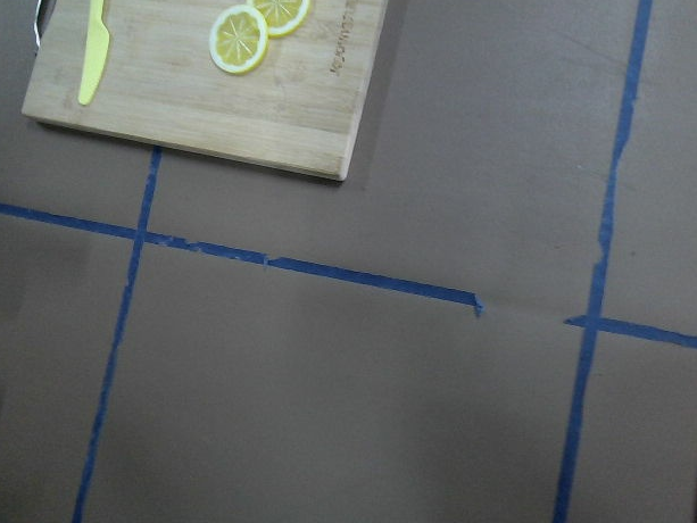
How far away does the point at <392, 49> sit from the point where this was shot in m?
0.453 m
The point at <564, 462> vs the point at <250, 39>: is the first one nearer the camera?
yes
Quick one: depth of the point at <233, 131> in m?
0.461 m
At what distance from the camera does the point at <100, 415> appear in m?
0.480 m
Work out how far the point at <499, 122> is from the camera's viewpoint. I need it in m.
0.427 m
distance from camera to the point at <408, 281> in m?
0.431 m
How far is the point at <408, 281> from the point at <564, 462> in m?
0.179 m
